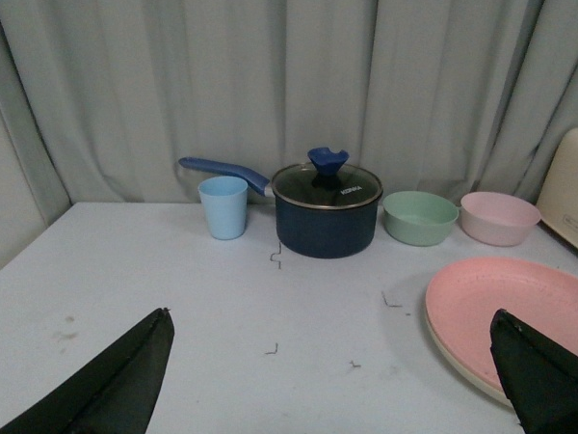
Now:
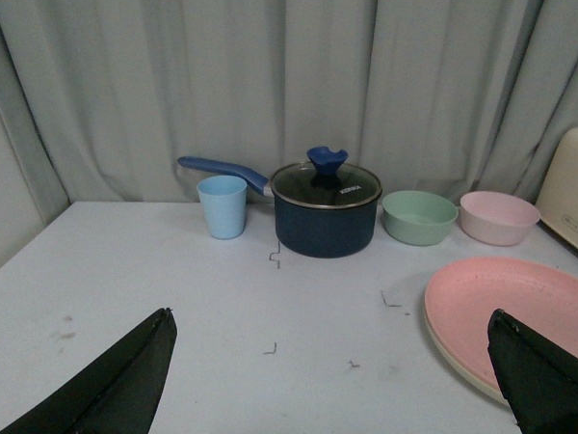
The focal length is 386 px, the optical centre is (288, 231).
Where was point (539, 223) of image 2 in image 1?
[540, 223]
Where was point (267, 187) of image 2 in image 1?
[268, 188]
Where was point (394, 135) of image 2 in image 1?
[395, 136]
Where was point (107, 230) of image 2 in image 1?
[108, 230]
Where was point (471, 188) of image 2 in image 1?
[472, 189]
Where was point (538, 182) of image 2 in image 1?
[538, 183]
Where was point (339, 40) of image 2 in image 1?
[340, 40]
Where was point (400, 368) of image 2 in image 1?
[401, 369]
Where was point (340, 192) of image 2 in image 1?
[341, 193]
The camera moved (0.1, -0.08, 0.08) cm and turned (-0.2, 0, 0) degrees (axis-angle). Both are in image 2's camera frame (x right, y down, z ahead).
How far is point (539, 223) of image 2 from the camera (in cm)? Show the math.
Match in image 1: (540, 223)
Lens distortion: small
Corrected for the turn = (540, 223) rotated by (0.2, 0, 0) degrees = (540, 222)
Parallax in x = 540 - 539 = 1 px, too small to triangulate
Depth by eye ≈ 67.0 cm
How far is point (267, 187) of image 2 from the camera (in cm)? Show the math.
Match in image 1: (268, 188)
Lens distortion: small
Corrected for the turn = (268, 188) rotated by (0.2, 0, 0) degrees = (268, 187)
Parallax in x = 268 - 267 = 1 px, too small to triangulate
Depth by eye ≈ 61.5 cm
